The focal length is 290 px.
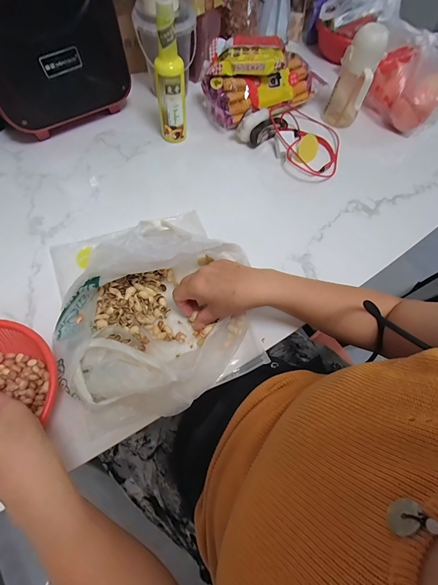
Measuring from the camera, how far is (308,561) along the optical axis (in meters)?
0.182

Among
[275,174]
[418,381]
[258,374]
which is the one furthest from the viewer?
[275,174]

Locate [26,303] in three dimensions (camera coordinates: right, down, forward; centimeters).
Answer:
(-28.5, 1.6, 43.1)

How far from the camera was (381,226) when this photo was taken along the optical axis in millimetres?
545

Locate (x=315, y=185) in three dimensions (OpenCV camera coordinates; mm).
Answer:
(192, -212, 577)

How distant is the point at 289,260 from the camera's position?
49.7 cm

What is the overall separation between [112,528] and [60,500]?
0.062 m

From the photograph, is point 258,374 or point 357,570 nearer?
point 357,570

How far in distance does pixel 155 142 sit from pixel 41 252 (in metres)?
0.333

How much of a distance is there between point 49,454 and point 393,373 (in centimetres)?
30.9

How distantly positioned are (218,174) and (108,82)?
27.4 centimetres

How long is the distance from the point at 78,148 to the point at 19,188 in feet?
0.462

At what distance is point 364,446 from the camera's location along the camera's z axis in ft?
0.709

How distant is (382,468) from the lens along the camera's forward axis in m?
0.196

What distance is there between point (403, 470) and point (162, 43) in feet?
2.065

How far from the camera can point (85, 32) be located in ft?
1.640

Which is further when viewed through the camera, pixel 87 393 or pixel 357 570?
pixel 87 393

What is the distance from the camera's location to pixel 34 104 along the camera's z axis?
0.523 meters

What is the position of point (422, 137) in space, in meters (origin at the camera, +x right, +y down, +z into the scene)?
(0.470, -0.358, 0.673)

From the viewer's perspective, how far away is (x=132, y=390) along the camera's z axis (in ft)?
1.079

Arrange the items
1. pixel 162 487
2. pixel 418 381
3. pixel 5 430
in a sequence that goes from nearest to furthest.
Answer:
pixel 418 381
pixel 5 430
pixel 162 487

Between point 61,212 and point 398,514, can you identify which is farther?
point 61,212

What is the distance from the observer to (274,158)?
2.007 feet
